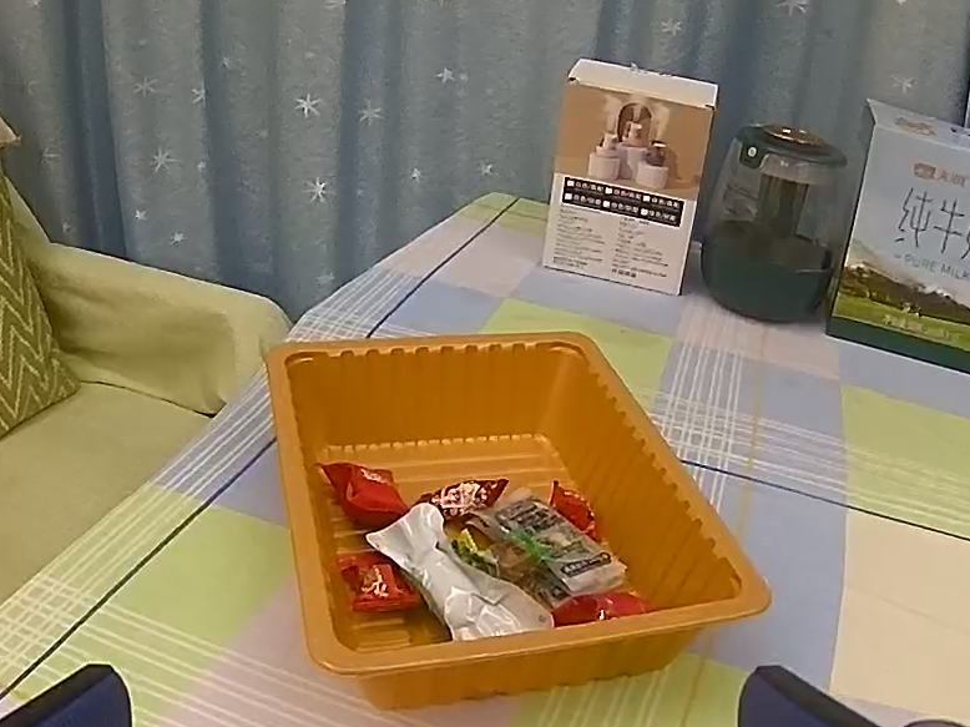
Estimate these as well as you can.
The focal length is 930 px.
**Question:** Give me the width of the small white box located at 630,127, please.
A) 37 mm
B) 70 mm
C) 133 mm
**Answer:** C

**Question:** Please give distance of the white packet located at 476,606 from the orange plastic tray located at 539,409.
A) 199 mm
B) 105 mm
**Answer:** A

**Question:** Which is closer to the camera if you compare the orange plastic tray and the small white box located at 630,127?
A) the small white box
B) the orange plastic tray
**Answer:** B

